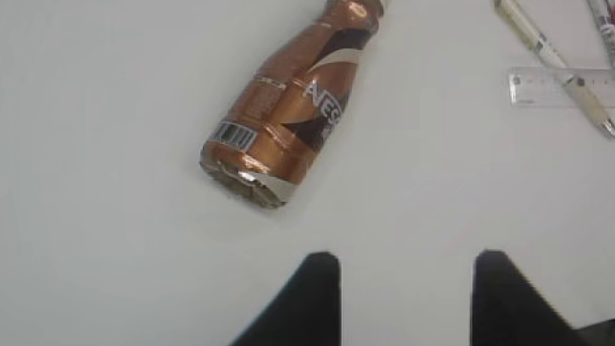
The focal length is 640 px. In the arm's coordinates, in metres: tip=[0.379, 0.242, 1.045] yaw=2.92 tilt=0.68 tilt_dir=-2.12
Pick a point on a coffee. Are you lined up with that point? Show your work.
Coffee: pixel (298, 88)
Spot straight below the gripper: (282, 306)
Error right in the picture ≈ -0.001 m
Error up in the picture ≈ 0.120 m
Picture right, in the arm's axes = (cos(yaw), sin(yaw)) = (cos(2.92), sin(2.92)) = (-0.976, 0.220)
Picture up, in the arm's axes = (-sin(yaw), cos(yaw)) = (-0.220, -0.976)
Move = error right * picture right + error up * picture up = -0.001 * (-0.976, 0.220) + 0.120 * (-0.220, -0.976) = (-0.025, -0.117) m
Target = tip + move = (0.379, 0.242) + (-0.025, -0.117) = (0.354, 0.125) m
Distance to move = sqrt((-0.025)^2 + (-0.117)^2) = 0.120 m
Lined up (within 0.02 m)? 0.120 >= 0.02, so no
